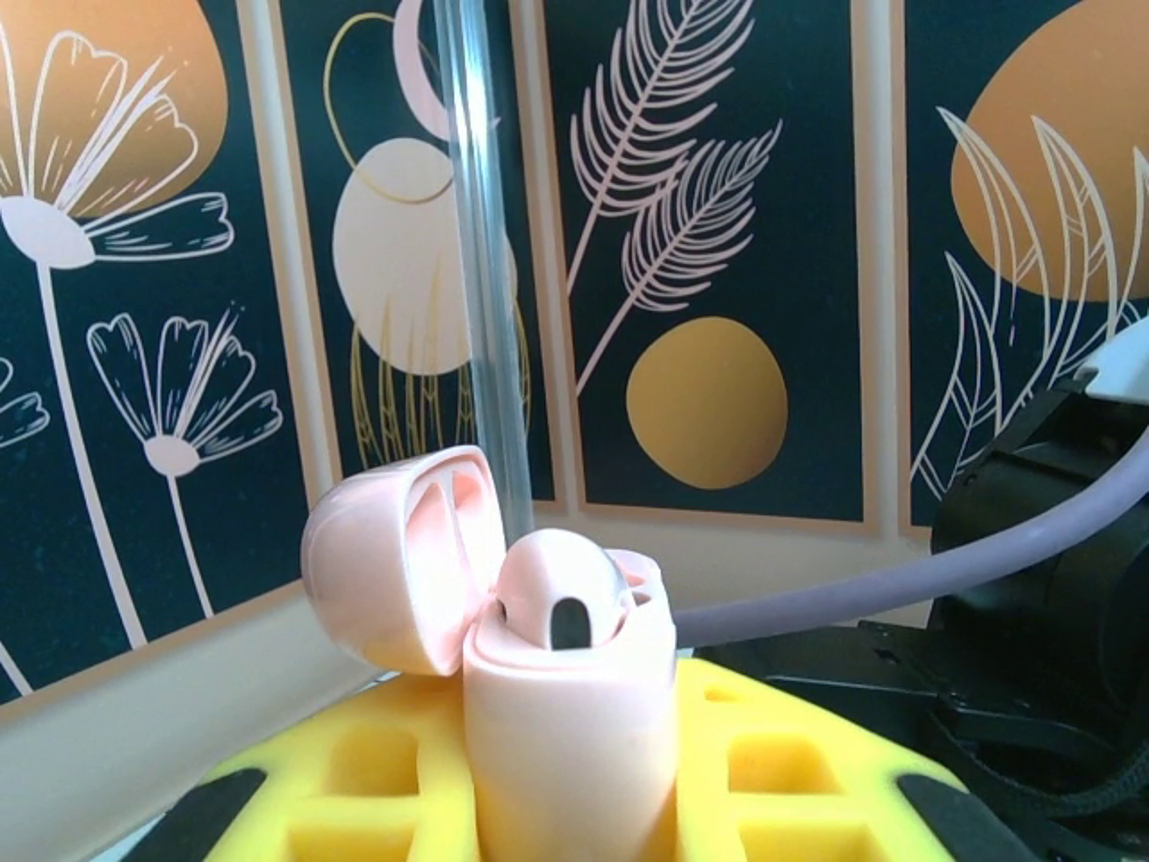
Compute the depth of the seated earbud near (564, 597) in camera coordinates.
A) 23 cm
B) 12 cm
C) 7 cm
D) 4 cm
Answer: C)
